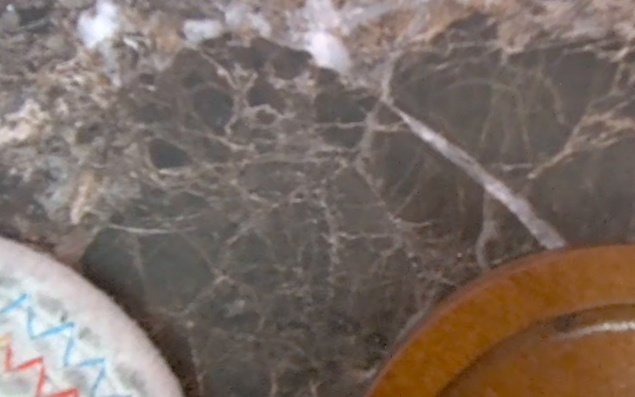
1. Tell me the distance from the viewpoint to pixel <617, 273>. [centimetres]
8.0
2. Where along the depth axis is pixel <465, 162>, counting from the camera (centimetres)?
9.9
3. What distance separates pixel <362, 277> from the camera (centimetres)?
10.2
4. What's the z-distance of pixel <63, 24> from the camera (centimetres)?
11.7
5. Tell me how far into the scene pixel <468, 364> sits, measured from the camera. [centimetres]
8.6
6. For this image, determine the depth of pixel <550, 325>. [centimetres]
8.3
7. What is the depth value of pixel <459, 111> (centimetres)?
9.9
